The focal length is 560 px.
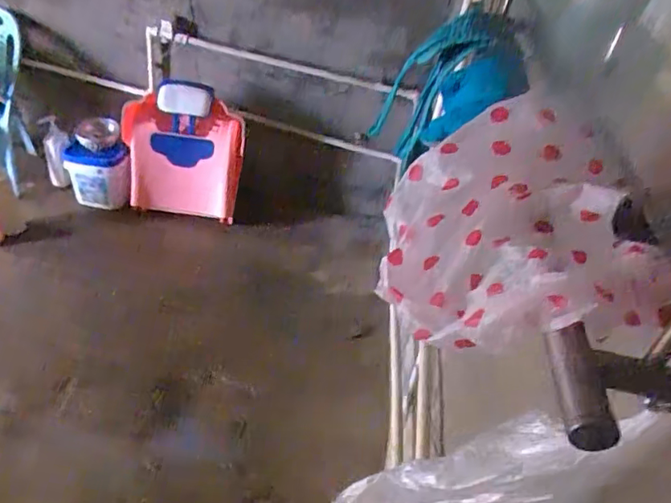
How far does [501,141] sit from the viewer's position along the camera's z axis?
0.330 m

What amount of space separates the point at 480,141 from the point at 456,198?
0.124ft

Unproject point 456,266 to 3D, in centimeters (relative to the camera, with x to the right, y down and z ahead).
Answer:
(6.6, 0.8, 31.7)

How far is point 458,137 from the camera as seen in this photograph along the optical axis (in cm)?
34.2

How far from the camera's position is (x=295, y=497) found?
129.8cm

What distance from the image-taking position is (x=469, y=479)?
13.97 inches

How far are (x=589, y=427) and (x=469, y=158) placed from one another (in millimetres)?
162

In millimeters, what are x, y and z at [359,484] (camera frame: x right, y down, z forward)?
(18, 177, 428)

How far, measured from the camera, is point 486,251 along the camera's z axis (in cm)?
31.5

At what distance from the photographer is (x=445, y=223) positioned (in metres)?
0.325

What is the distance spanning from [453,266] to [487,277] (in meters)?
0.021

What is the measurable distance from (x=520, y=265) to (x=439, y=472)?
0.158 m

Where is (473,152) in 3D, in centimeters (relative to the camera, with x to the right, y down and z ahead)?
(8.0, -5.8, 33.3)

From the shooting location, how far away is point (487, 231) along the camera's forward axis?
316mm

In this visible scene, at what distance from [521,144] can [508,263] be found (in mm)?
74

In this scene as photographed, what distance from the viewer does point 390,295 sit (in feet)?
1.031

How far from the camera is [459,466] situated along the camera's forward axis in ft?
1.184

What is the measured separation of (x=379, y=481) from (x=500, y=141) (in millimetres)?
253
